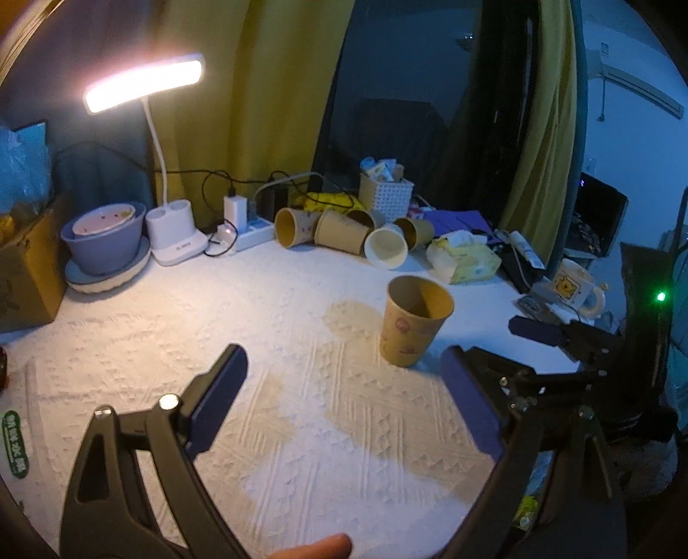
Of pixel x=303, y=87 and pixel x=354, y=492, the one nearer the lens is pixel x=354, y=492.
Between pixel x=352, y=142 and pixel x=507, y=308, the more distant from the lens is pixel x=352, y=142.
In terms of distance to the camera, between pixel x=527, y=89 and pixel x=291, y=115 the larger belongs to pixel x=527, y=89.
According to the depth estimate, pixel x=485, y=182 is 0.99 m from the camera.
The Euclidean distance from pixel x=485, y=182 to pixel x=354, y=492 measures 1.20 m.
